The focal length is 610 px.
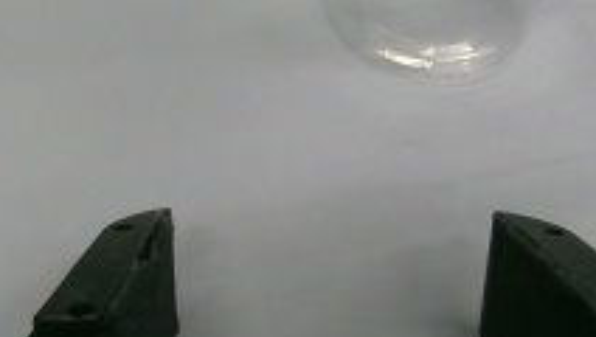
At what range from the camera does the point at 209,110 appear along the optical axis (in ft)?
0.458

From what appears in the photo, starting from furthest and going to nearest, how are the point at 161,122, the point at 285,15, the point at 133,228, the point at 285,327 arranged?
the point at 285,15 → the point at 161,122 → the point at 285,327 → the point at 133,228

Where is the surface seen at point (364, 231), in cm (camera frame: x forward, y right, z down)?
(12.3, 1.3, 1.3)

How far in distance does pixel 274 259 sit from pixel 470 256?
1.53 inches

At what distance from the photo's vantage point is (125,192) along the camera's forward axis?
0.413ft

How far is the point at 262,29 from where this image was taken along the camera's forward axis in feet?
0.510

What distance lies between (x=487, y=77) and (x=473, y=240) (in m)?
0.046

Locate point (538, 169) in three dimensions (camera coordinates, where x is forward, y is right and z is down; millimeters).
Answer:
(134, 52, 1)

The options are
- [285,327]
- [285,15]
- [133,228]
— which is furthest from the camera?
[285,15]

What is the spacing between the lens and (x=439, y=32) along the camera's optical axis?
0.516ft

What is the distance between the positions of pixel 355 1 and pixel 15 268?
0.344 feet

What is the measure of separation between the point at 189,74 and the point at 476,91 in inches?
2.65

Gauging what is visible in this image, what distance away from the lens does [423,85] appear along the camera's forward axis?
0.147 m

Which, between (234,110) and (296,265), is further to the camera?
(234,110)

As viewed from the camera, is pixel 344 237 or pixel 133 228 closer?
pixel 133 228

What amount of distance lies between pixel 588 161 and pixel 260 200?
0.072 m

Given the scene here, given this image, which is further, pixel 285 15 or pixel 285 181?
pixel 285 15

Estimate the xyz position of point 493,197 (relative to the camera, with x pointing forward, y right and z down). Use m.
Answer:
(0.129, 0.041, 0.006)

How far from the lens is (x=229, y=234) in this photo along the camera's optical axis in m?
0.121

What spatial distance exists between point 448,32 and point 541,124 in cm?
3.4

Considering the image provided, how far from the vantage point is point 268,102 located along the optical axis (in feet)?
0.465

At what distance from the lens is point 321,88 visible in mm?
145

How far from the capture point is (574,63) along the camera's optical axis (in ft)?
0.502
